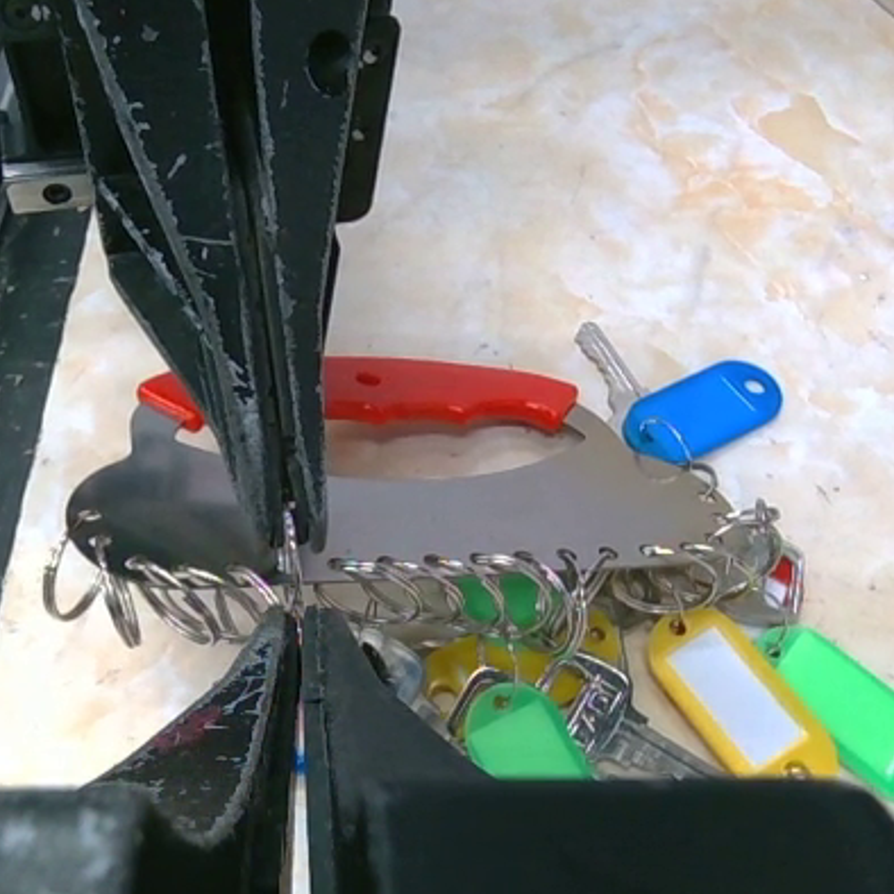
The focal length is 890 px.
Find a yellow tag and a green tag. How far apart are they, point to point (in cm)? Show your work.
Yellow tag: at (706, 665), depth ~ 20.0 cm
Green tag: at (892, 745), depth ~ 19.3 cm
Offset in the image plane ~ 4.1 cm
Depth offset = 20.0 - 19.3 = 0.7 cm
Total distance = sqrt(offset in the image plane**2 + depth offset**2) = sqrt(4.1**2 + 0.7**2) = 4.2 cm
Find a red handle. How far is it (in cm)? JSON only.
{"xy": [368, 389], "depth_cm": 23.7}
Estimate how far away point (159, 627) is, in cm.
21.8
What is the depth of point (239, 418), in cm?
15.0
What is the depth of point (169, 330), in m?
0.182
